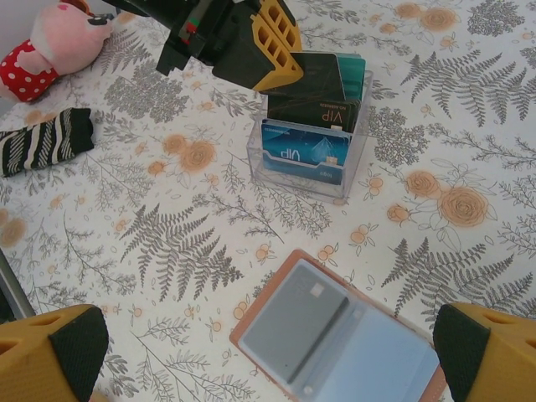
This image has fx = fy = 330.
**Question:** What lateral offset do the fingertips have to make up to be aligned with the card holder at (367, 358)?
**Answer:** 7.8 centimetres to the right

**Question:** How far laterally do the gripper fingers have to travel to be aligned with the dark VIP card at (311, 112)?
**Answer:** 4.2 centimetres to the right

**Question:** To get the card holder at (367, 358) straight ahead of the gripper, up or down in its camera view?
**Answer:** down

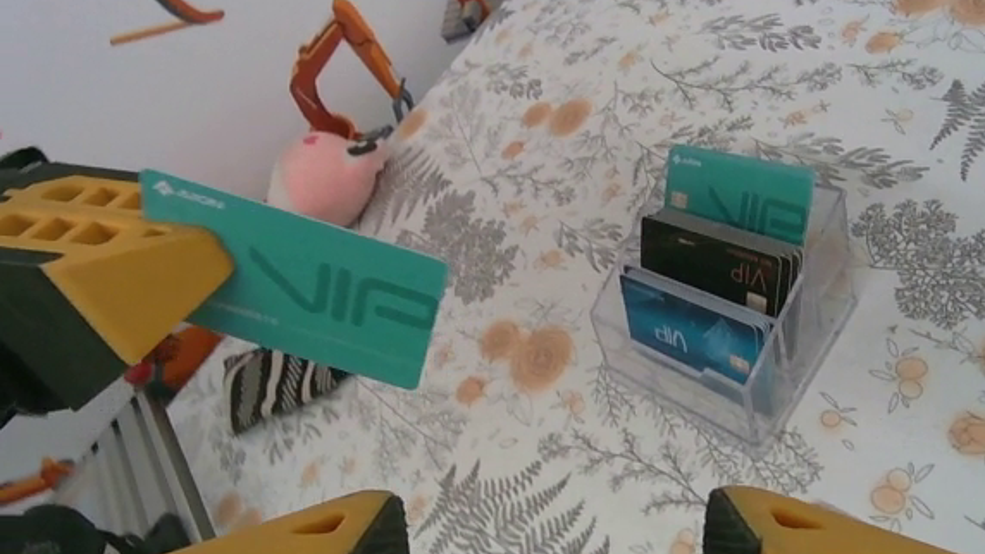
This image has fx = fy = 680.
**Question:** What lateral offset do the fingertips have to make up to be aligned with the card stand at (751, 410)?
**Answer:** 8.8 centimetres to the right

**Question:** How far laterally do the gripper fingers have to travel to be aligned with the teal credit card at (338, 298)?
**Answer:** 6.2 centimetres to the left

